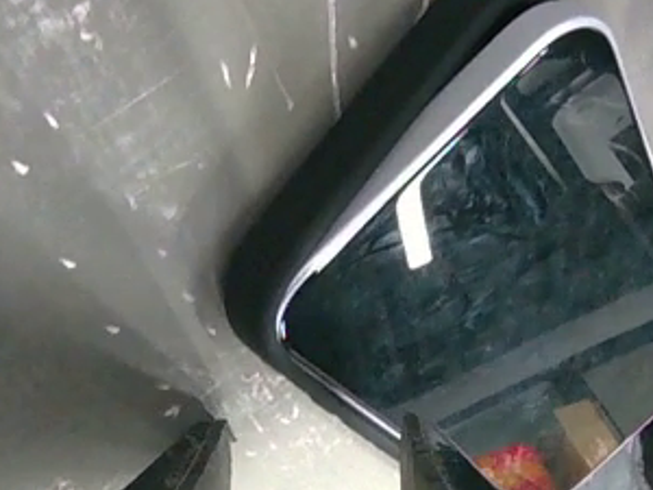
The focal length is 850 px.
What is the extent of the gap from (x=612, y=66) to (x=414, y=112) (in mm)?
34

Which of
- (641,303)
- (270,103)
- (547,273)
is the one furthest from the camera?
(641,303)

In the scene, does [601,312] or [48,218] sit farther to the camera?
[601,312]

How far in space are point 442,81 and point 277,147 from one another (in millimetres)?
27

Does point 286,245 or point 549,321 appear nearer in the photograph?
point 286,245

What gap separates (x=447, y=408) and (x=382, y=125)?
0.196ft

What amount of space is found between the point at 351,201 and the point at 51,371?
0.050 metres

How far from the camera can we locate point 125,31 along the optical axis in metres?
0.107

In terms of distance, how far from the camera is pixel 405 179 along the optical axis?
0.416ft

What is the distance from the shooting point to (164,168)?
119mm

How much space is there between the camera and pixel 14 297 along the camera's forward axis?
111 mm

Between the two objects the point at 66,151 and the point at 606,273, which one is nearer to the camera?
the point at 66,151

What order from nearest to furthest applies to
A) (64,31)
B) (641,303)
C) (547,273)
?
(64,31), (547,273), (641,303)

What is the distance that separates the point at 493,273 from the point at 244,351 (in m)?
0.045

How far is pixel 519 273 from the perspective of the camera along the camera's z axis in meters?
0.154

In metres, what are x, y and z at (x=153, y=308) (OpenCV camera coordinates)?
(-0.026, 0.010, 0.128)

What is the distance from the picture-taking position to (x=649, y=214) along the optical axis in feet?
0.552

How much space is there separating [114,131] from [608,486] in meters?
0.232

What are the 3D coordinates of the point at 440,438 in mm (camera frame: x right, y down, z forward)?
(18, 30, 130)

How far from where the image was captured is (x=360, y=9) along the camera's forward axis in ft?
0.430

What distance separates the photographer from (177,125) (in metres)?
0.118

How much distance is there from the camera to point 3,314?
111 millimetres

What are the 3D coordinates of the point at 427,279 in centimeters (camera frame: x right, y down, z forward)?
(1.7, 0.6, 14.1)
